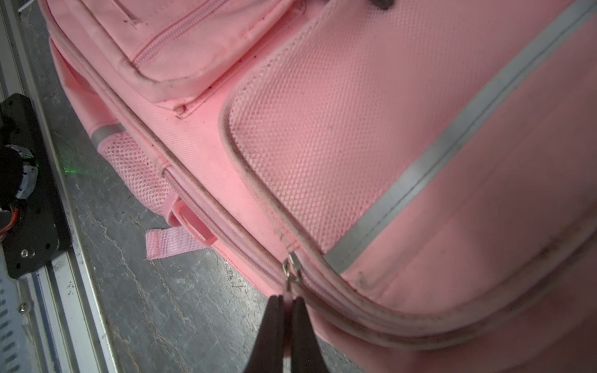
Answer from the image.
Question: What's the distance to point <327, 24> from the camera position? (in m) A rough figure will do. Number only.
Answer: 0.09

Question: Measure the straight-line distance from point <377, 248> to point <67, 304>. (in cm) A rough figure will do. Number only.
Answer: 31

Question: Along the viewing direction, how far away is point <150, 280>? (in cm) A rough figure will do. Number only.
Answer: 21

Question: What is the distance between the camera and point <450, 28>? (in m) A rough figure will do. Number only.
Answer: 0.10

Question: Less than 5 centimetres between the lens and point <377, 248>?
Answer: No.

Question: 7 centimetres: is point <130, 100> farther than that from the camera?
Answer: Yes.

